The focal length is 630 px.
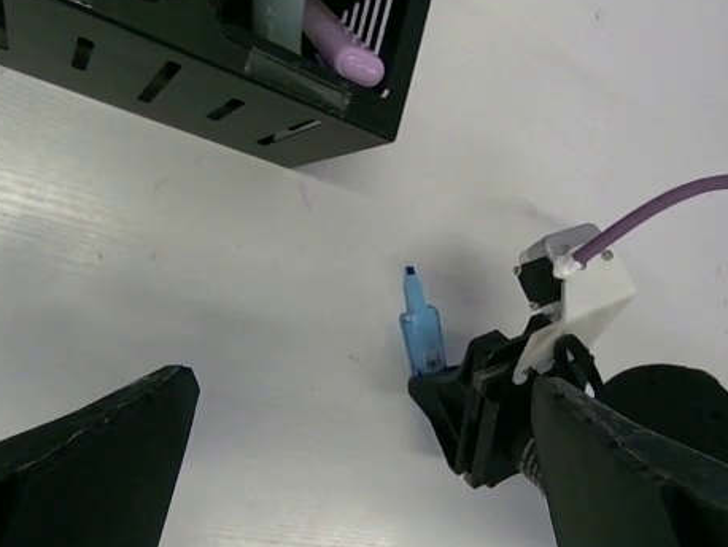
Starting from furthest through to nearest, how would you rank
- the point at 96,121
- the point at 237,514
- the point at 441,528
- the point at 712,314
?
the point at 712,314 > the point at 441,528 > the point at 237,514 > the point at 96,121

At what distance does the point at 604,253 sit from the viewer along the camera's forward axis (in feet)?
1.026

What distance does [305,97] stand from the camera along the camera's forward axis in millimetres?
258

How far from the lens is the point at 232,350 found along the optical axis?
37.9 centimetres

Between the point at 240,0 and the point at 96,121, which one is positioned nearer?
the point at 240,0

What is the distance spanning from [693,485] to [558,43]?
1.560 ft

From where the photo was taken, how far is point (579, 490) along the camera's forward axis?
4.28 inches

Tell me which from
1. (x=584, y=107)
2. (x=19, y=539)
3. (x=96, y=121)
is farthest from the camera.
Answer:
(x=584, y=107)

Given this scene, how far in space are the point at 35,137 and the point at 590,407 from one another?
313mm

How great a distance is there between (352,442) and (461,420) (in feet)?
0.266

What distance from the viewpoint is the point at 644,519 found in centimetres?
8.1

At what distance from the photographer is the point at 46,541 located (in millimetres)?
87

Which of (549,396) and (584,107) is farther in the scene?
(584,107)

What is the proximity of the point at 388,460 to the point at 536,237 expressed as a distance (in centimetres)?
20.6

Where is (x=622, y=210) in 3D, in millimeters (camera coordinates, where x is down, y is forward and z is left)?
(-54, 534, -223)

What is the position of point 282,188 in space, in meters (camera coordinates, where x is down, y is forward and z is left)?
(-0.052, 0.389, 0.050)

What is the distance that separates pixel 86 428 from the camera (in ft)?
0.335

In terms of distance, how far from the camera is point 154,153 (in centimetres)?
35.4

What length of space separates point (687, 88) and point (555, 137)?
173mm

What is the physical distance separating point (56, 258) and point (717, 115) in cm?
58.0

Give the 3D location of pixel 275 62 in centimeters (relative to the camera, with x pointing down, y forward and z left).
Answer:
(-8.2, 25.0, 3.4)

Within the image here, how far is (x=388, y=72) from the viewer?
0.907 ft

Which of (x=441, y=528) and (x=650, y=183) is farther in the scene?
(x=650, y=183)
